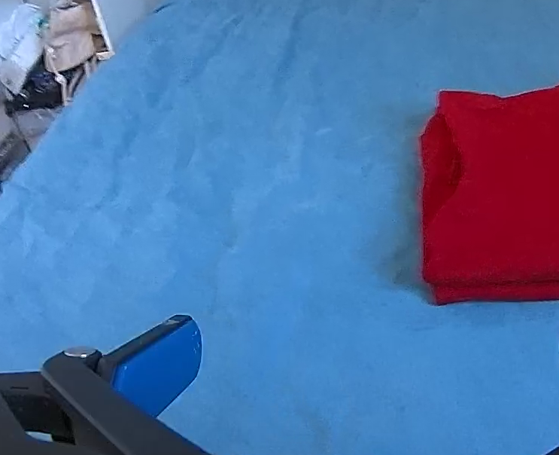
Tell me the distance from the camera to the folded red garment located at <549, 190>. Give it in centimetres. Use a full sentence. In this image, the depth of the folded red garment located at <549, 190> is roughly 47.0 cm.
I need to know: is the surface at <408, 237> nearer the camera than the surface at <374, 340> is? No.
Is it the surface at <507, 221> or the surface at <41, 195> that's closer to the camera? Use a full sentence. Between the surface at <507, 221> and the surface at <41, 195>, the lens is nearest to the surface at <507, 221>.
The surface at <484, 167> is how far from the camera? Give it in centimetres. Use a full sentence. Judging by eye, the surface at <484, 167> is 49.7 cm from the camera.
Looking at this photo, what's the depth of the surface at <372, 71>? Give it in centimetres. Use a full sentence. Judging by eye, the surface at <372, 71> is 69.4 cm from the camera.
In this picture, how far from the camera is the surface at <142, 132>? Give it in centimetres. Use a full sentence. The distance between the lens and the surface at <142, 132> is 70.4 cm.
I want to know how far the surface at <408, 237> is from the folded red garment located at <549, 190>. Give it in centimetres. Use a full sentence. From the surface at <408, 237> to the folded red garment located at <549, 190> it is 14.0 cm.
